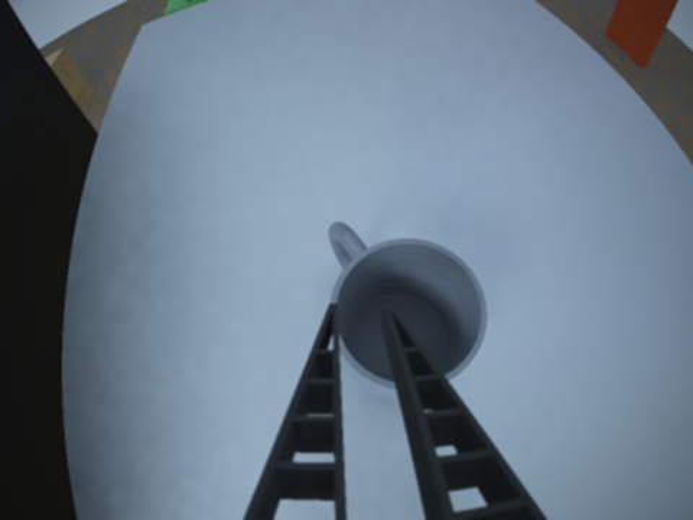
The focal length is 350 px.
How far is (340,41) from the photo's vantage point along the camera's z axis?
38.2cm

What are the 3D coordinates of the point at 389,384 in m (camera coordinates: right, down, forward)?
(0.018, 0.053, 0.142)

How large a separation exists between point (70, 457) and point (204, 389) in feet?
0.48

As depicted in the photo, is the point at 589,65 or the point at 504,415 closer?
the point at 504,415

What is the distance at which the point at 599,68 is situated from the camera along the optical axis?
0.36 m

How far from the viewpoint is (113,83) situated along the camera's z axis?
1.86m

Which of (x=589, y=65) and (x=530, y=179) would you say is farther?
(x=589, y=65)

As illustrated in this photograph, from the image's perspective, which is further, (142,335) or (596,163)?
(596,163)

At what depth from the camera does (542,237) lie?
9.87 inches

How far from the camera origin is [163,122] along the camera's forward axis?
13.29 inches

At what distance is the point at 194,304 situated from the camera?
24.2 centimetres

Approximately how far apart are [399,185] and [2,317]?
1.843ft

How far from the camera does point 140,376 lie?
0.719 feet

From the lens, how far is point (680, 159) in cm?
28.6

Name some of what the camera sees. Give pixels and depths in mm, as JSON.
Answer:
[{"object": "mug", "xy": [419, 296], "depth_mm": 228}]

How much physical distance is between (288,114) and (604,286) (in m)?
0.33

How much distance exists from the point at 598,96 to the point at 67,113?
961 mm

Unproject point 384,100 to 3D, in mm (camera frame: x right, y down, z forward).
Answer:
(39, -159, 325)
